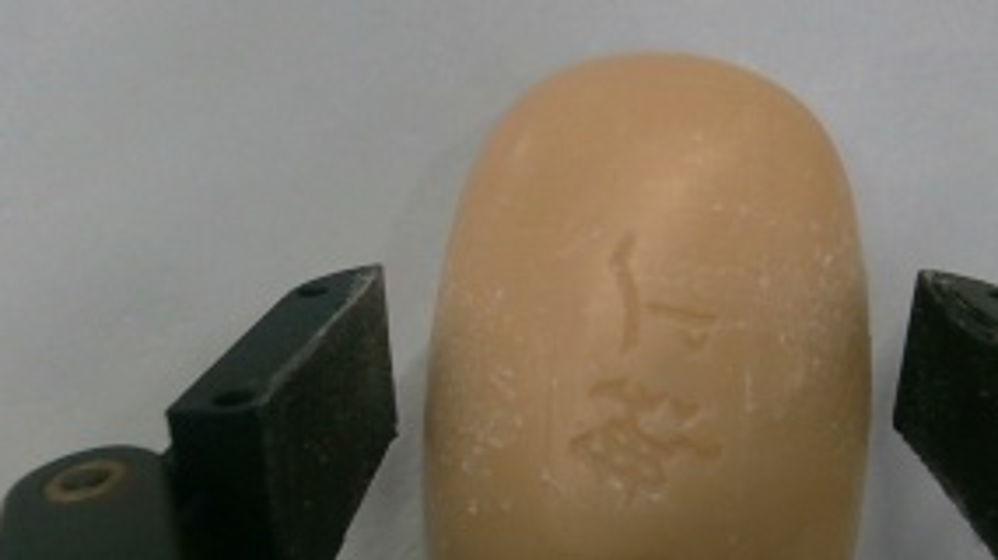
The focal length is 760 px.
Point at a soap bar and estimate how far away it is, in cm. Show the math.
Location: (646, 411)
Edges: (428, 397), (866, 397)
Span in the image = 866 - 428 = 438 px
Actual span ≈ 5.1 cm
Distance = focal length × actual span / span in the image = 760 × 5.1 / 438 = 8.8 cm
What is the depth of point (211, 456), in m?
0.069
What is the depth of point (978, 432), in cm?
8.4
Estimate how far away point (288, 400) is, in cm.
7.3
